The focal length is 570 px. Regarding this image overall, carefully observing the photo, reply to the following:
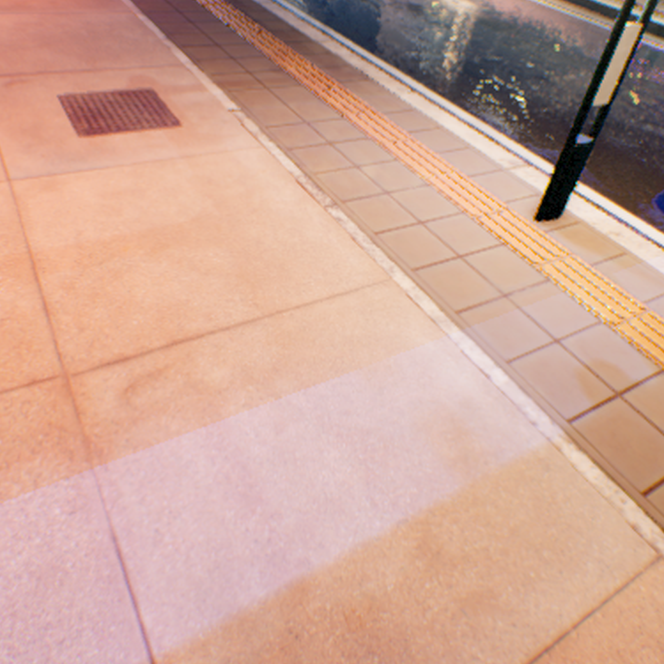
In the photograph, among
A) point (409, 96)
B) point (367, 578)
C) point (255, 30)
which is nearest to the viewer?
point (367, 578)

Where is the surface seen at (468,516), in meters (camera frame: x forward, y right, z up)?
(1.97, 0.45, -0.59)

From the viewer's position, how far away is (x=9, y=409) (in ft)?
6.58

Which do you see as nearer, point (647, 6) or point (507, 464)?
point (507, 464)

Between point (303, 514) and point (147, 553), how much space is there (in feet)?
1.55

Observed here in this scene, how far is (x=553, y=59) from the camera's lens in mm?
6876

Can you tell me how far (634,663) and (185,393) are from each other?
1619mm

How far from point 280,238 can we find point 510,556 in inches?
70.7

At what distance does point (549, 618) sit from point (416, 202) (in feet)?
7.52

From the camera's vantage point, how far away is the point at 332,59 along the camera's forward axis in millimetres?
5112

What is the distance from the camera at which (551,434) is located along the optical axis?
2.25 m

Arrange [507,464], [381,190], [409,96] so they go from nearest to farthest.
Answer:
[507,464] → [381,190] → [409,96]

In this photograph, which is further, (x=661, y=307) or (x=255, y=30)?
(x=255, y=30)

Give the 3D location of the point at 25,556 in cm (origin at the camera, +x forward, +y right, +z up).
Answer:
(169, -86, -62)

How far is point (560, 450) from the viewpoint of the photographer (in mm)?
2205

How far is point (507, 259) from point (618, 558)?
5.27ft

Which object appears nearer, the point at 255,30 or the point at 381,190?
the point at 381,190

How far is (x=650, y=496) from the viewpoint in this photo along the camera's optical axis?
83.3 inches

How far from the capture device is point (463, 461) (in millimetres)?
2114

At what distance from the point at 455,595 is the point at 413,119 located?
3545 millimetres

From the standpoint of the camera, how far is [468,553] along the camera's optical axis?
1.88 m

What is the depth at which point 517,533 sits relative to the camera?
1.95 m

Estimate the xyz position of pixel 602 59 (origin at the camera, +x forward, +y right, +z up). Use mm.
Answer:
(2725, 1380, 1395)
